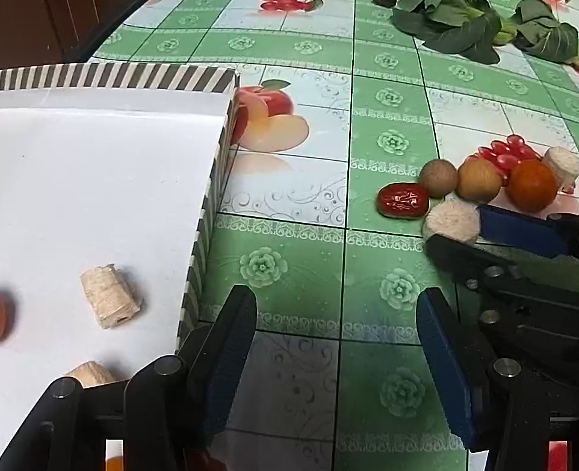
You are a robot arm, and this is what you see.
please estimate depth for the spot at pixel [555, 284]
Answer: Roughly 17.4 centimeters
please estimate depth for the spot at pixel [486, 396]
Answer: Roughly 6.7 centimeters
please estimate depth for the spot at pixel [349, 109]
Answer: Roughly 24.5 centimeters
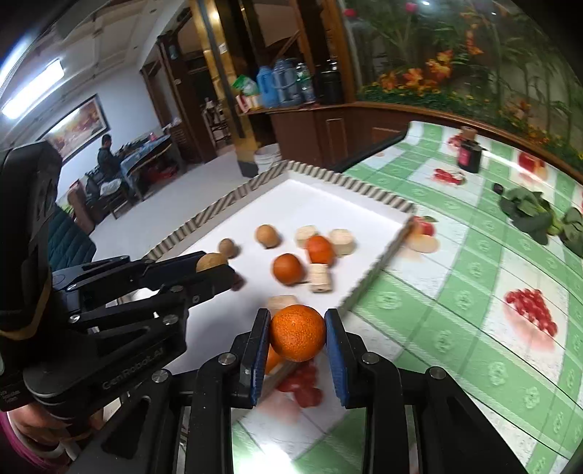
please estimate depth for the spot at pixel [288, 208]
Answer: Roughly 32.1 centimeters
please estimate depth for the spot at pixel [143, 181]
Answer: Roughly 297.9 centimeters
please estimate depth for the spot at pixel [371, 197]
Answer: Roughly 27.4 centimeters
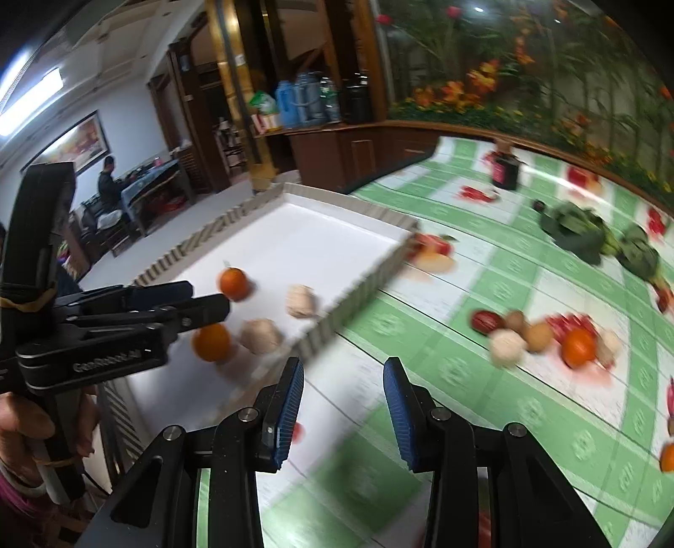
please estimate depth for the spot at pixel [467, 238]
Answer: Roughly 28.0 centimeters
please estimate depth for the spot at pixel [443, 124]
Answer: Roughly 96.9 centimeters
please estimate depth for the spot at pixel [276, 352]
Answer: Roughly 20.1 centimeters
